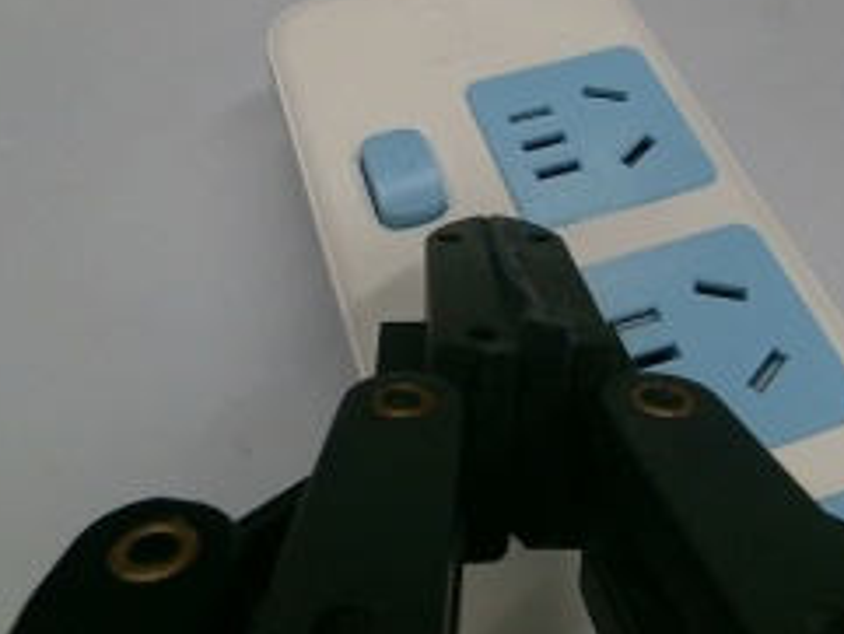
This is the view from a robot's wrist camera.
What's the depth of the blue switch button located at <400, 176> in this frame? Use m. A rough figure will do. That's 0.12 m.
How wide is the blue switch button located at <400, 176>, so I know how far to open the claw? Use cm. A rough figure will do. Somewhere near 1 cm.
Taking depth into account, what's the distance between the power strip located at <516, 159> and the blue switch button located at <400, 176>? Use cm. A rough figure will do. The distance is about 2 cm.
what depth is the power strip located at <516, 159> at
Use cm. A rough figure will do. Close to 13 cm.
